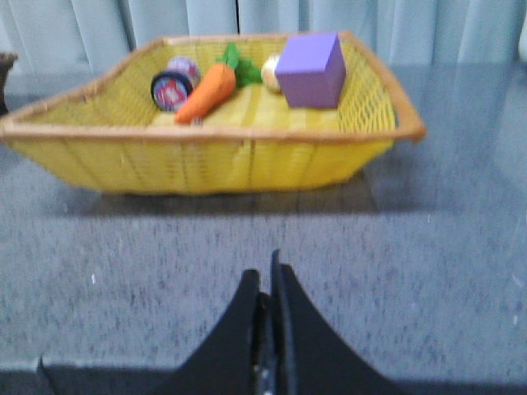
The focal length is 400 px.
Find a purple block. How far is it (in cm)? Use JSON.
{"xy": [310, 72], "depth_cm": 43.8}
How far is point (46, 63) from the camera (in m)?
0.762
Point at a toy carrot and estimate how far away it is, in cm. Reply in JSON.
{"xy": [233, 72], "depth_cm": 53.1}
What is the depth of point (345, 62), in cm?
50.9
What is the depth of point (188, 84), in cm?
48.2
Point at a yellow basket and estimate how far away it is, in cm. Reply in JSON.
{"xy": [101, 135], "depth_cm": 26.2}
